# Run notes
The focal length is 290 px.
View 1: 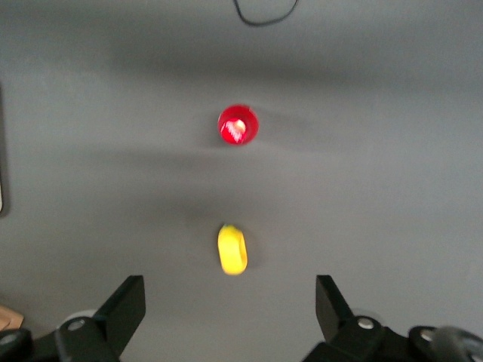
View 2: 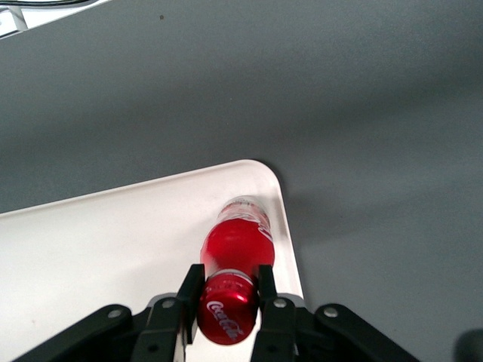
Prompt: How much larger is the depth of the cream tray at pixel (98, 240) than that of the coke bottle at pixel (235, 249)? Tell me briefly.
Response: 14.0 centimetres, approximately.

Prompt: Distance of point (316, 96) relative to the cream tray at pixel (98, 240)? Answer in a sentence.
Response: I'd say 27.8 centimetres.

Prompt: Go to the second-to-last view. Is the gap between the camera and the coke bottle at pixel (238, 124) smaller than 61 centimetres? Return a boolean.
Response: true

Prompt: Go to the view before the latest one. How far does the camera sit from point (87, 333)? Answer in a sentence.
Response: I'd say 9.1 centimetres.

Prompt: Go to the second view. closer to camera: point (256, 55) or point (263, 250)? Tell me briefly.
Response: Closer: point (263, 250)

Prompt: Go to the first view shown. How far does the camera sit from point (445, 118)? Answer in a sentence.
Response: Its depth is about 45.9 centimetres.

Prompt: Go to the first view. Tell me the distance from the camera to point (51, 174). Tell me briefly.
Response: 49.5 centimetres.

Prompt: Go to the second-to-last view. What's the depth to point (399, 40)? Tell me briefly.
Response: About 43.1 centimetres.

